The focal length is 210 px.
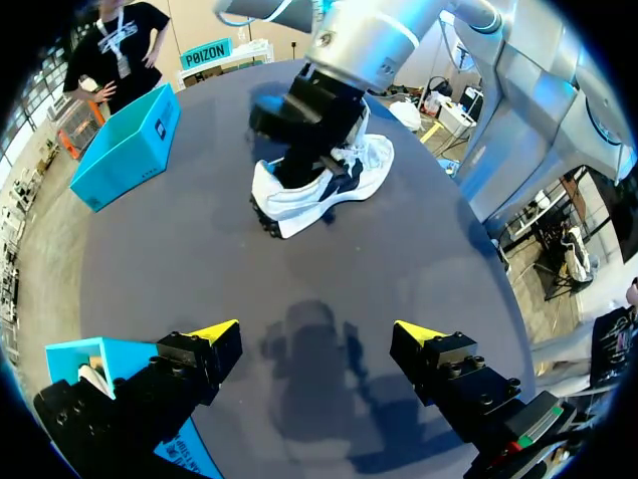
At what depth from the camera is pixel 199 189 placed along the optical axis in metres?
0.381

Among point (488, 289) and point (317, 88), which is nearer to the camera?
point (317, 88)

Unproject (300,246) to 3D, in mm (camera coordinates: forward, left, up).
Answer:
(330, 28, -11)

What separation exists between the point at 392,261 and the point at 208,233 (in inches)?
12.33

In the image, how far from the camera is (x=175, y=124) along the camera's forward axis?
49.6 cm

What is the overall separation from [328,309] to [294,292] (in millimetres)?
53

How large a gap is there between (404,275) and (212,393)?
30.6 centimetres

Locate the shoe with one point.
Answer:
(344, 178)

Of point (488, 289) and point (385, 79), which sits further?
point (488, 289)

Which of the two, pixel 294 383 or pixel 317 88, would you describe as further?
pixel 294 383

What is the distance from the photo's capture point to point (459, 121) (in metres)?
1.564

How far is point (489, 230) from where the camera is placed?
0.706m

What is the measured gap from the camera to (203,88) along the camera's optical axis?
0.640m

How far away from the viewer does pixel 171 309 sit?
0.273m

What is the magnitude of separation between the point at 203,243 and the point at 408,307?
35.0 centimetres

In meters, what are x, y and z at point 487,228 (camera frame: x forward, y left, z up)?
(0.699, -0.723, 0.052)

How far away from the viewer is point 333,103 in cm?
17.6

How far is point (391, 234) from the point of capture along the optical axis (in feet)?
1.125
